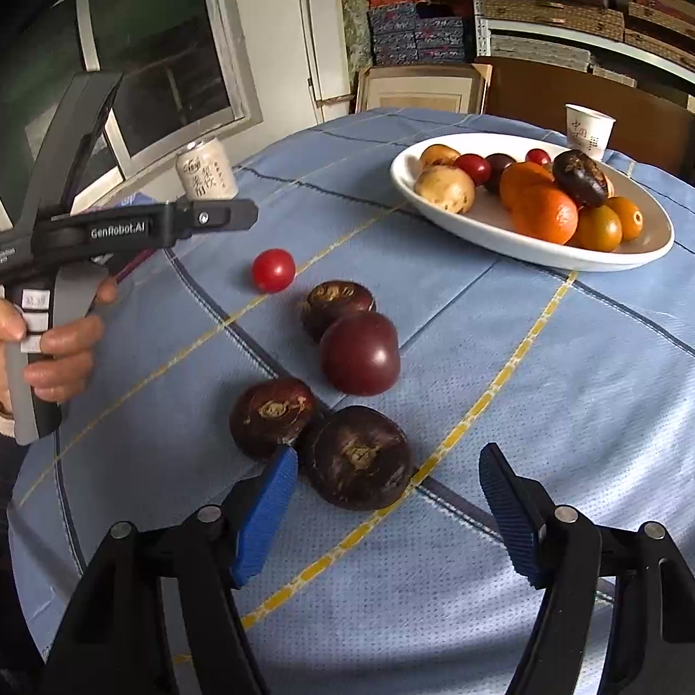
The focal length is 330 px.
Question: Tell me how far into the scene the white plate sits, measured from the camera.
a) 18 centimeters b) 31 centimeters
Answer: a)

Question: I need the actual distance from the tomato at column 273, row 269 to the dark fruit at column 356, row 459, not the on-screen one.
a) 30 centimeters b) 7 centimeters c) 3 centimeters d) 14 centimeters
Answer: d)

Question: Looking at the picture, what's the actual width of the dark fruit at column 356, row 459?
a) 2 centimeters b) 4 centimeters c) 3 centimeters d) 1 centimeter
Answer: b)

Question: What is the distance between the white plate at column 487, row 235 and the paper cup at column 588, row 129, measured point to point?
a) 33 centimeters b) 46 centimeters c) 93 centimeters d) 66 centimeters
Answer: a)

Question: Could you figure out which of the paper cup and the dark fruit at column 356, row 459 is farther away?
a) the paper cup b) the dark fruit
Answer: a)

Question: How far is the tomato at column 273, row 269 from me, looking through this camera?
a) 34 centimeters b) 58 centimeters c) 99 centimeters d) 20 centimeters
Answer: d)

